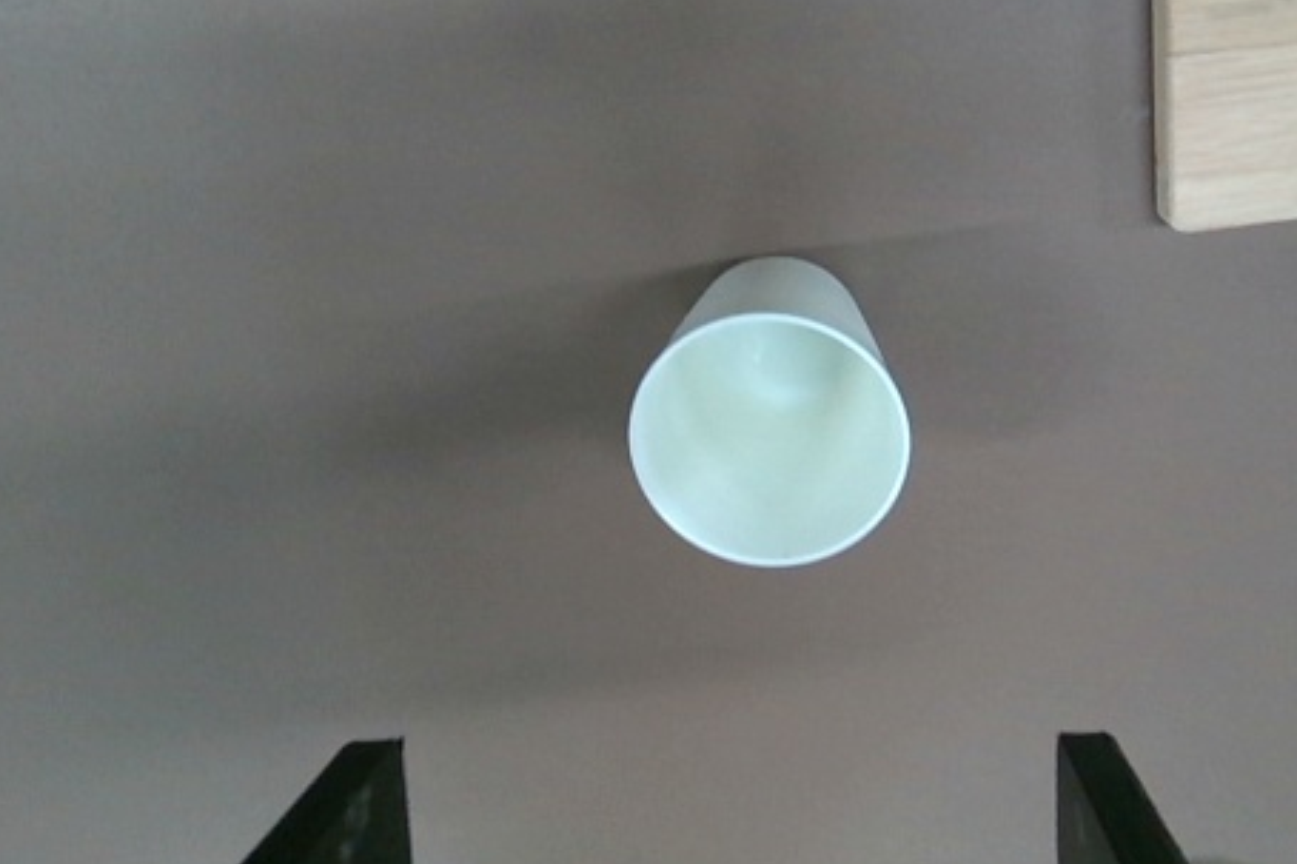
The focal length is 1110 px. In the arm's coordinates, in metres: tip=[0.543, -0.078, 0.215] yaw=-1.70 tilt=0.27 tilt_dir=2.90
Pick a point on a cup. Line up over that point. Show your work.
Cup: pixel (771, 434)
Going straight down, the gripper lands at: (784, 284)
Offset right in the image ~ -0.004 m
Offset up in the image ~ -0.044 m
Image right, in the arm's axes = (cos(yaw), sin(yaw)) = (cos(-1.70), sin(-1.70)) = (-0.129, -0.992)
Image up, in the arm's axes = (-sin(yaw), cos(yaw)) = (0.992, -0.129)
Move = offset right * image right + offset up * image up = -0.004 * (-0.129, -0.992) + (-0.044) * (0.992, -0.129) = (-0.043, 0.010) m
Target = tip + move = (0.543, -0.078) + (-0.043, 0.010) = (0.500, -0.068) m
Distance to move = sqrt((-0.043)**2 + 0.010**2) = 0.044 m
Lined up to begin with (within 0.02 m)? 0.044 >= 0.02, so no
